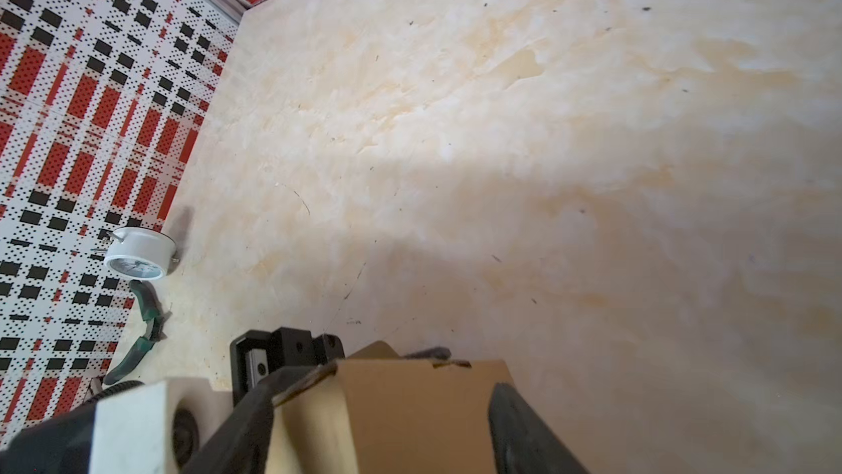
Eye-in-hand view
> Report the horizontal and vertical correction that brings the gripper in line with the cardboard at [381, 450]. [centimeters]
0.2 centimeters to the right, 0.9 centimeters down
